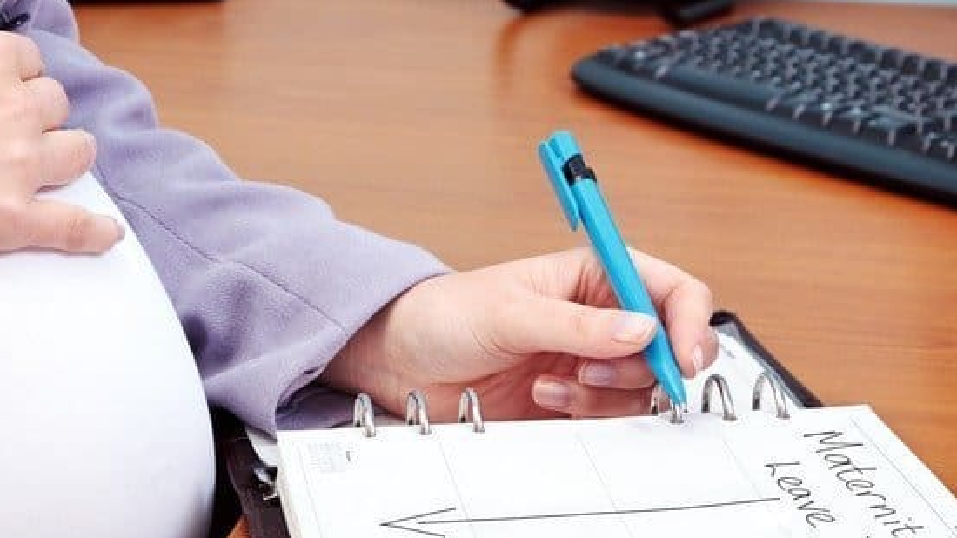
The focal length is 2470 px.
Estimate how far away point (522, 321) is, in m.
0.823
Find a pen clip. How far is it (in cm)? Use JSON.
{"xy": [555, 171], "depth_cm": 87.6}
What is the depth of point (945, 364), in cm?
91.7
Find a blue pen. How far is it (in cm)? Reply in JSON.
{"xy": [608, 253], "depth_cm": 83.6}
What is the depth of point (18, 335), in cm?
78.5
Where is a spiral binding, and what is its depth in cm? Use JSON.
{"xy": [477, 422], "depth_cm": 79.2}
